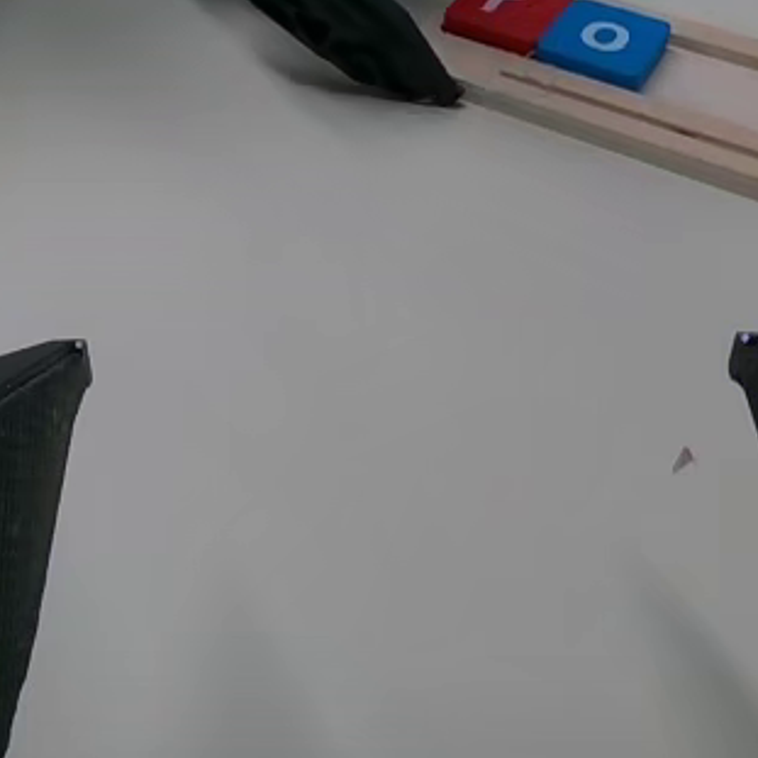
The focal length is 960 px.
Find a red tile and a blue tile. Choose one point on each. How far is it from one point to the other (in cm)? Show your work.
Red tile: pixel (505, 10), depth ≈ 28.1 cm
Blue tile: pixel (603, 42), depth ≈ 27.0 cm
Offset across the image ≈ 2.8 cm
Depth offset = 28.1 - 27.0 = 1.1 cm
Straight-line distance = √(offset across the image² + depth offset²) = √(2.8² + 1.1²) = 3.0 cm
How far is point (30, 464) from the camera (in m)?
0.085
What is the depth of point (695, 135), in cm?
25.0
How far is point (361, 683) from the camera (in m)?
0.164
